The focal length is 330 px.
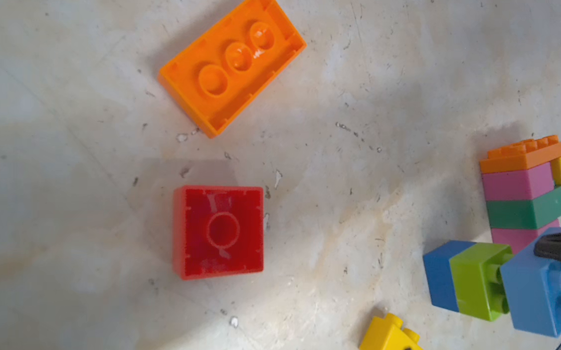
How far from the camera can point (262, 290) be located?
0.155m

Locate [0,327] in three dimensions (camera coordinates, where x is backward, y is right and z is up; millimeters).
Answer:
(-112, -91, -47)

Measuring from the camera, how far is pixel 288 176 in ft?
0.540

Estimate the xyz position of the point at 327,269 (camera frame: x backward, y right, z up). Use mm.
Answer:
(-172, 24, -46)

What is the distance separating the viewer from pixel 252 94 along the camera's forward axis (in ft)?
0.473

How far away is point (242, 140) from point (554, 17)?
33.9cm

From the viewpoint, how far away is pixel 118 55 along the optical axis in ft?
0.436

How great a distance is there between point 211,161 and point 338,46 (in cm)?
9.5

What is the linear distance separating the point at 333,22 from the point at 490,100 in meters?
0.148

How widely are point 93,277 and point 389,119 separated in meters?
0.167

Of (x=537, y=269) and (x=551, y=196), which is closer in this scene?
(x=537, y=269)

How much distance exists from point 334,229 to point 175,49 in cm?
11.1

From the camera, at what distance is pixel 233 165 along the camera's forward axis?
15.2 centimetres

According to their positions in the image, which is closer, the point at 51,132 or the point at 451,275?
the point at 51,132

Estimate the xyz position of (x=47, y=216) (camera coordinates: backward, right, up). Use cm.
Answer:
(-11.9, -8.1, -1.4)

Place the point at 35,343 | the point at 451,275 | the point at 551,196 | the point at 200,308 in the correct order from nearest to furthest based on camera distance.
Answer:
the point at 35,343
the point at 200,308
the point at 451,275
the point at 551,196

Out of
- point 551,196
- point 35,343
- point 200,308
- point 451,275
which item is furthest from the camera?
point 551,196

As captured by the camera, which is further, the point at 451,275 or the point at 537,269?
the point at 451,275

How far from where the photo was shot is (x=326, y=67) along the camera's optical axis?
0.590 ft

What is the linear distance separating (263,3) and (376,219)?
0.121 metres

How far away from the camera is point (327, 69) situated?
0.180m

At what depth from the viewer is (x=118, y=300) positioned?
0.419 ft

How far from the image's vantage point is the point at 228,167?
15.1cm
